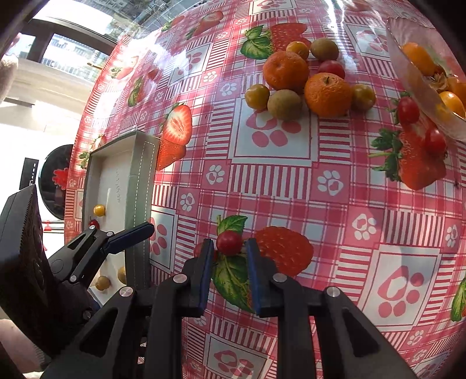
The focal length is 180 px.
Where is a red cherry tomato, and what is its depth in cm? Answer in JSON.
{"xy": [229, 242], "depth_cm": 13.0}
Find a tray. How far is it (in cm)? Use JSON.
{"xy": [140, 181], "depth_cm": 18.5}
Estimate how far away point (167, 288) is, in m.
0.066
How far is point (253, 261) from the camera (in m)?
0.091
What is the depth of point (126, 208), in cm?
17.1
